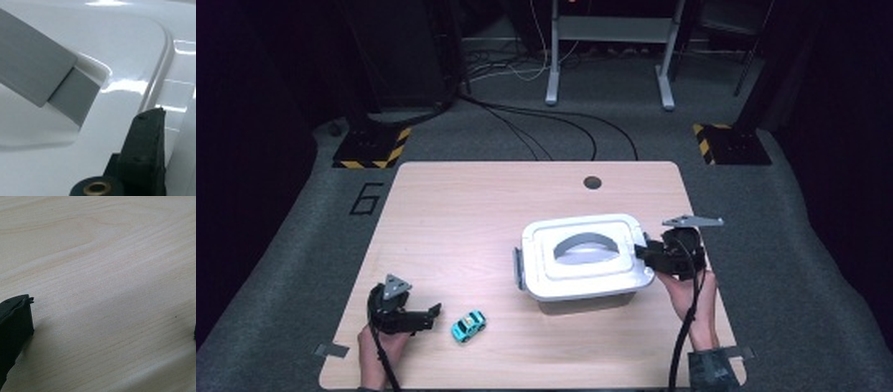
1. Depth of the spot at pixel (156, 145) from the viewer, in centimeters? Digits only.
8
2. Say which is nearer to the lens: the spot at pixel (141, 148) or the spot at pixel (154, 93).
spot at pixel (141, 148)
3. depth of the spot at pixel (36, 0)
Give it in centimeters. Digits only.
23
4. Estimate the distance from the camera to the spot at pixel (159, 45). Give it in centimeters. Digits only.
18
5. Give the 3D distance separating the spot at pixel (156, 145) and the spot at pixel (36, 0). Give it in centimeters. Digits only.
18
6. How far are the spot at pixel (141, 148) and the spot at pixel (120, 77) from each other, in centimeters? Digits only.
11
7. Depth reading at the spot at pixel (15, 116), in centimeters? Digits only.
20
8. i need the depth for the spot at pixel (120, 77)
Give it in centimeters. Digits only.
18
